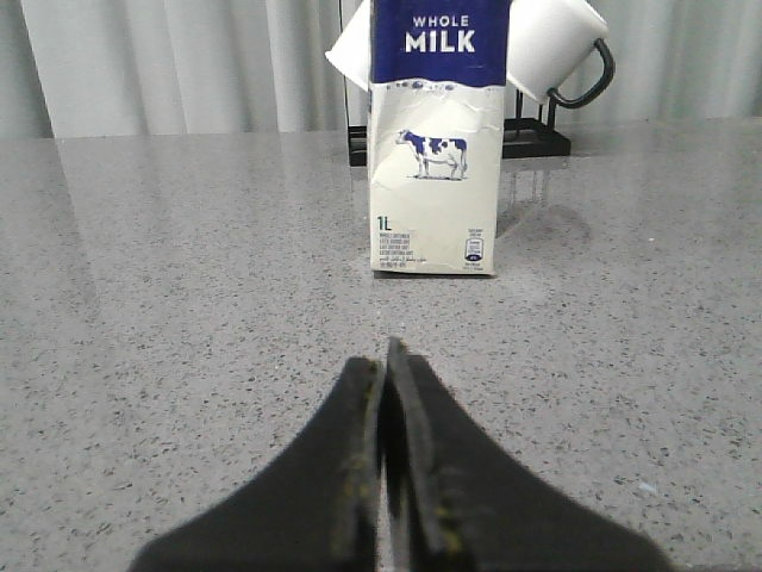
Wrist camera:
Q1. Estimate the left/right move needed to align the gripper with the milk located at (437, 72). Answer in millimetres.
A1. 32 millimetres right

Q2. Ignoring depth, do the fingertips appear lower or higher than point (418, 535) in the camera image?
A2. higher

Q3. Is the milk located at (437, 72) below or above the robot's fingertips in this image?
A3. above

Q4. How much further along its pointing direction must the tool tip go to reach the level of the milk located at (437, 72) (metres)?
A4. 0.218 metres

